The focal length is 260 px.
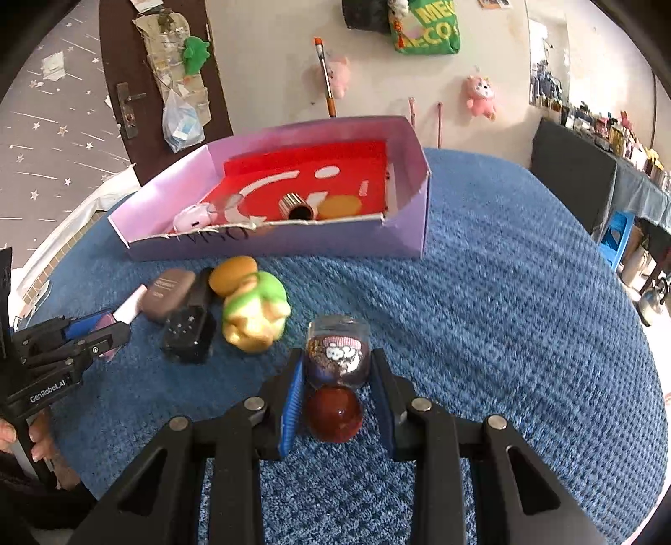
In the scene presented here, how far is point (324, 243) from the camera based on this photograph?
0.583ft

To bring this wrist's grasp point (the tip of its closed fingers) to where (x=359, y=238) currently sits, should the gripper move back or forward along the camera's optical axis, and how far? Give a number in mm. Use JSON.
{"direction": "forward", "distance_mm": 39}

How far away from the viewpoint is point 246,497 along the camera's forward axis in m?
0.041

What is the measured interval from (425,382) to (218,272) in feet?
0.499

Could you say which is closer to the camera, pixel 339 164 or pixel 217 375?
pixel 217 375

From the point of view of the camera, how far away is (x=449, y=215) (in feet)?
0.704

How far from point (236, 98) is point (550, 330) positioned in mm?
1673

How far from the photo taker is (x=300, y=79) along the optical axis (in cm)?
100.2

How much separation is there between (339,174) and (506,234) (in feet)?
0.669

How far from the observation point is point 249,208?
27.1 centimetres

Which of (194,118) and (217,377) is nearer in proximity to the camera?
(217,377)

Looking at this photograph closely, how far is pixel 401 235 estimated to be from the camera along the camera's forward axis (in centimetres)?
16.3

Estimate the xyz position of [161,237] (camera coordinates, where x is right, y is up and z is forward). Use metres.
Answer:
(-0.152, 0.047, 0.184)

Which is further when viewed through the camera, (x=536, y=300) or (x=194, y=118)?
(x=194, y=118)

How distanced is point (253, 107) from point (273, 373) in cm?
155.9

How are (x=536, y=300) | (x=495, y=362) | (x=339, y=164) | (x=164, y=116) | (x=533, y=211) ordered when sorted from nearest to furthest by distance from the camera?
(x=495, y=362) → (x=536, y=300) → (x=533, y=211) → (x=339, y=164) → (x=164, y=116)

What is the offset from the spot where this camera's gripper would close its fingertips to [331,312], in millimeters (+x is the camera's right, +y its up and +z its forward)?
(-4, 24, 26)

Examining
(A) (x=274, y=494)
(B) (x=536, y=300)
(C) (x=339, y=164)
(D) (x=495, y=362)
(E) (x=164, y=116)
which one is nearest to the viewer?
(A) (x=274, y=494)

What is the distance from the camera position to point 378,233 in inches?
6.38

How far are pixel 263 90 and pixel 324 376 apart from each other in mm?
1550

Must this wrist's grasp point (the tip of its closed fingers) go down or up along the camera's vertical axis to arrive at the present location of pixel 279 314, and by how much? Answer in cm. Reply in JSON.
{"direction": "up", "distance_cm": 2.4}

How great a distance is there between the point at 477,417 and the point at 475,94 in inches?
54.86

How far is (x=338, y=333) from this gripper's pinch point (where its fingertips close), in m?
0.027

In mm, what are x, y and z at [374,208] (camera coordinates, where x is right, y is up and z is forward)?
(35, 76, 228)

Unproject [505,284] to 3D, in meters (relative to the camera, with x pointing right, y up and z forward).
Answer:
(0.118, 0.005, 0.151)

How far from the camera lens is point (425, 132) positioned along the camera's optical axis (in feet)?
3.653

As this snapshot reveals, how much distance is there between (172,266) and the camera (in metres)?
0.217
